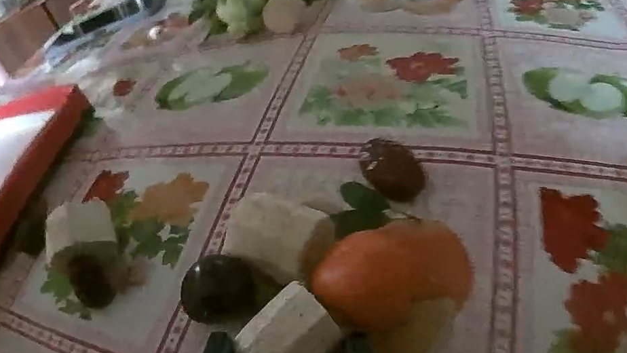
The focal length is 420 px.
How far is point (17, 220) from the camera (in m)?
0.242
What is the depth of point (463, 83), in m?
0.202
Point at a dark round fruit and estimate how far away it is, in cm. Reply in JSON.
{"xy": [219, 290], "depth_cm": 14.4}
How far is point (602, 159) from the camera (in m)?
0.149
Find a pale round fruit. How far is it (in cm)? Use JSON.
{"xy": [283, 12], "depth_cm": 26.9}
